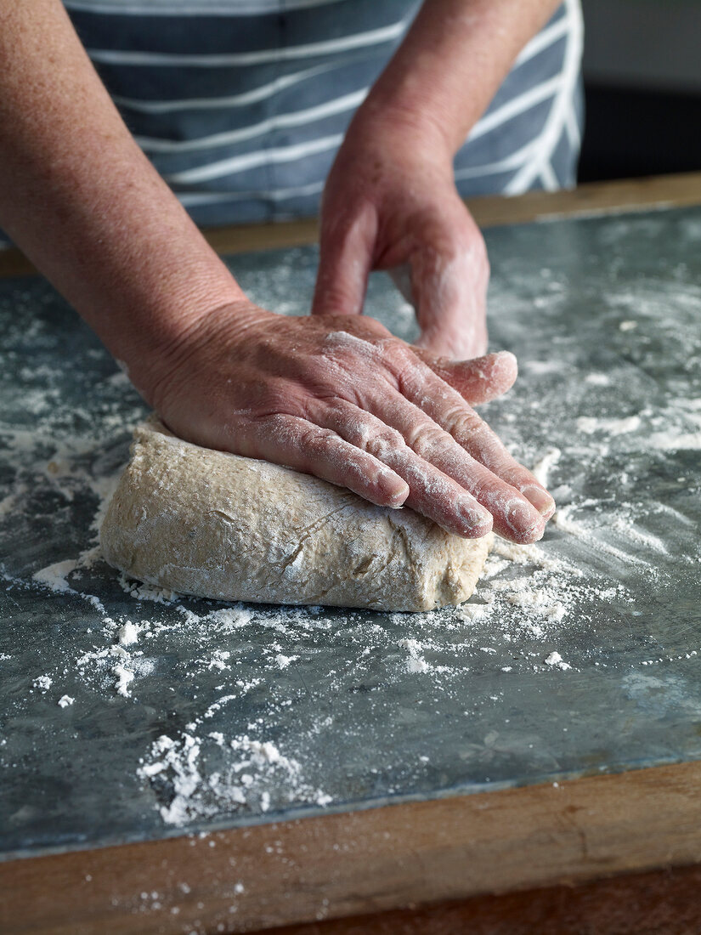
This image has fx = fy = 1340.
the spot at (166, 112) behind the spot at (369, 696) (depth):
35.8 cm
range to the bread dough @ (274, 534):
62.9 cm
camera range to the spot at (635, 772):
53.8 cm
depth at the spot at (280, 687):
58.4 cm
